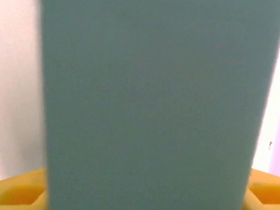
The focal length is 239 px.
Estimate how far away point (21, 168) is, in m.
0.12
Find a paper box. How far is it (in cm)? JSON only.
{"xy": [159, 84], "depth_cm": 4.8}
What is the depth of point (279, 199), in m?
0.07
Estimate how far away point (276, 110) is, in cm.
41.9
